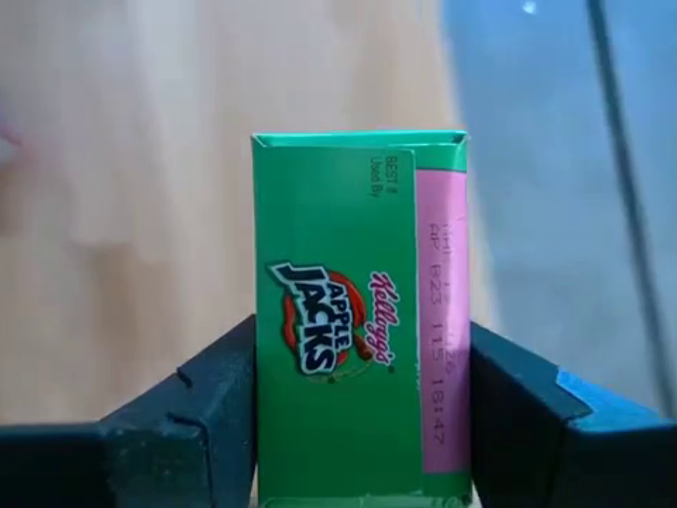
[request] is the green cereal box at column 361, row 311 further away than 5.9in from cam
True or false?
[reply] false
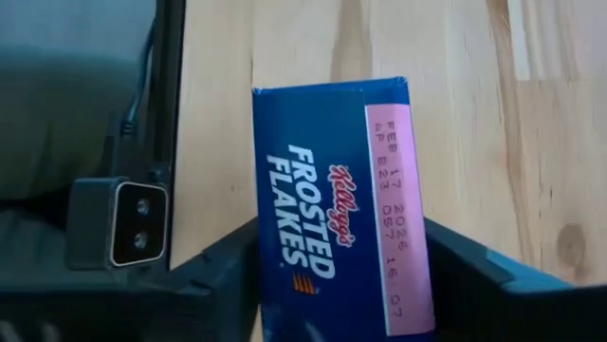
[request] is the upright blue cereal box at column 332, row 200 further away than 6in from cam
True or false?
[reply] false
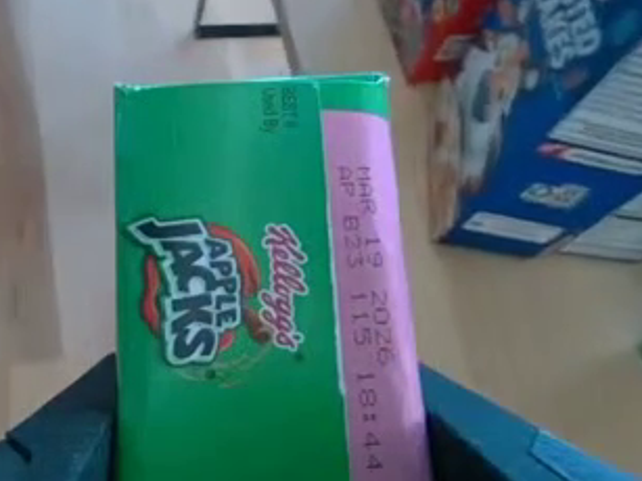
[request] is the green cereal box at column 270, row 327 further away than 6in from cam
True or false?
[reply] false
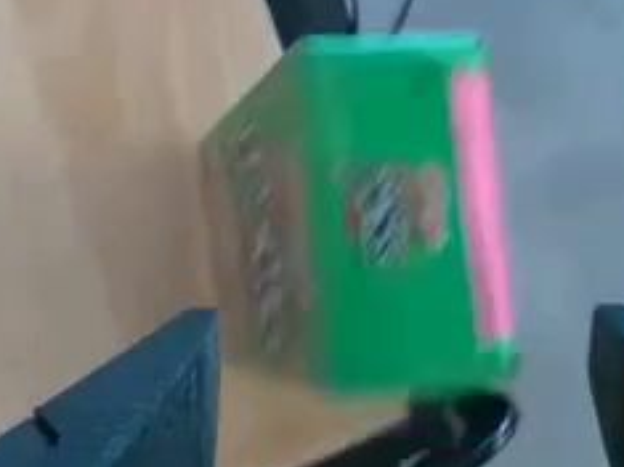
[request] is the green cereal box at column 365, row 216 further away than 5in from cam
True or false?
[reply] true
